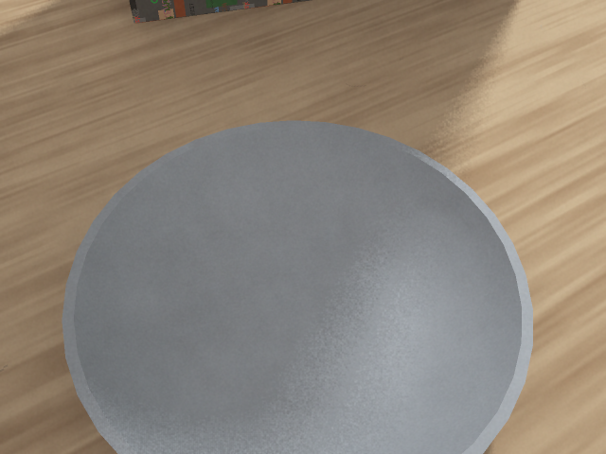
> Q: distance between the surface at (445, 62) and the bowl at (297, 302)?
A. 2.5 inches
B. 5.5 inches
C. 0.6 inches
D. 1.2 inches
B
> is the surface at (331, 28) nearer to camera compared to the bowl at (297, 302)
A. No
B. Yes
A
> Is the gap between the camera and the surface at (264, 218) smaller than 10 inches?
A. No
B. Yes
B
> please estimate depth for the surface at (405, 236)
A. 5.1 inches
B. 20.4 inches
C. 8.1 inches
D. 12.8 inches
C
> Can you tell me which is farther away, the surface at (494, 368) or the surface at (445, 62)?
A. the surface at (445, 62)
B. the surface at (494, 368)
A
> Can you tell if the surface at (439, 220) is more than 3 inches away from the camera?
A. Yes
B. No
A
